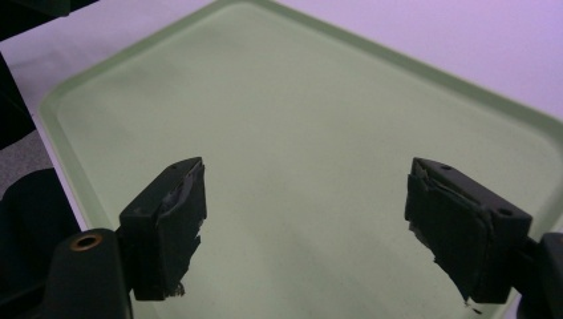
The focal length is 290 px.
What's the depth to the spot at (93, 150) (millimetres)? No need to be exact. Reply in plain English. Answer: The spot at (93, 150) has a depth from the camera of 245 millimeters.
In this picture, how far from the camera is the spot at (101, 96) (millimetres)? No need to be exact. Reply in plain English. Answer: From the viewpoint of this photo, the spot at (101, 96) is 287 millimeters away.
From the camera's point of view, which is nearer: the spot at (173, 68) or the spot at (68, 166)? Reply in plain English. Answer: Looking at the spot at (173, 68) and the spot at (68, 166), the camera sits closer to the spot at (68, 166).
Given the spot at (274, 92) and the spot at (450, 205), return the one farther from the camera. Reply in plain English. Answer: Of the spot at (274, 92) and the spot at (450, 205), the more remote from the camera is the spot at (274, 92).
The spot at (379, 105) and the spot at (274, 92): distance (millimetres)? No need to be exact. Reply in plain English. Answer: The Euclidean distance from the spot at (379, 105) to the spot at (274, 92) measures 89 millimeters.
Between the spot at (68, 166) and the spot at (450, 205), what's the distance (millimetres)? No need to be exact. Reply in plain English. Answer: The actual distance between the spot at (68, 166) and the spot at (450, 205) is close to 265 millimeters.
